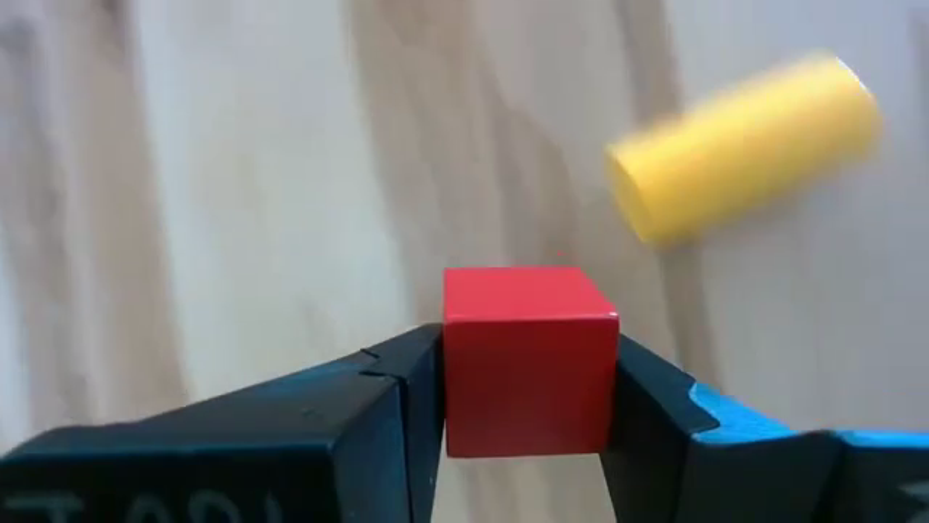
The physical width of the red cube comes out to 1.2 inches.
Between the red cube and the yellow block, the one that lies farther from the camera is the yellow block.
